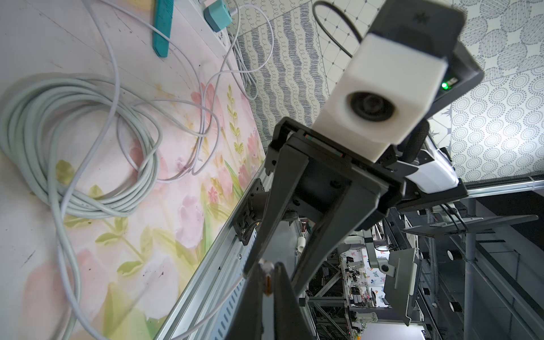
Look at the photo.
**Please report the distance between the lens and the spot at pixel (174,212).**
282 mm

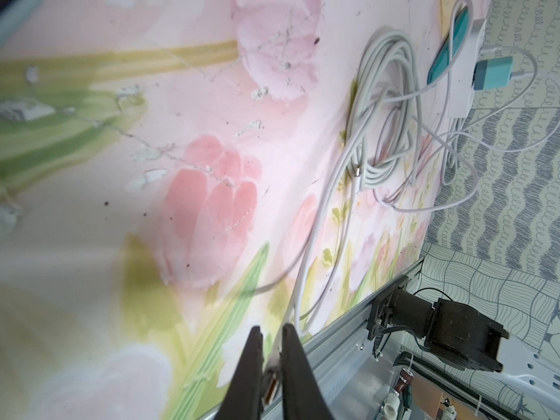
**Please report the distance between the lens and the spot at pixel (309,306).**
227 mm

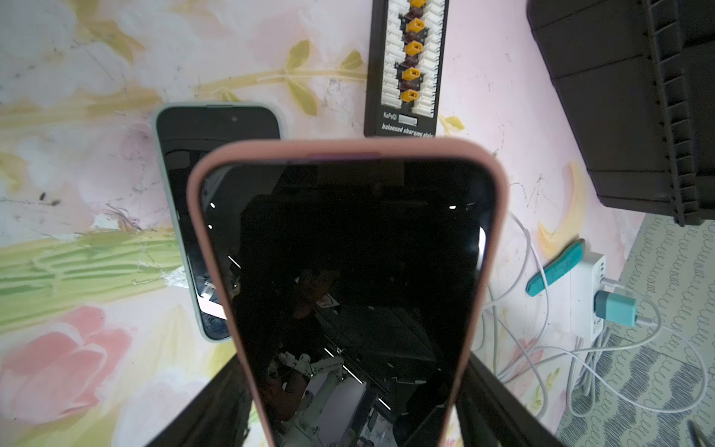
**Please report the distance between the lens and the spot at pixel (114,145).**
147 mm

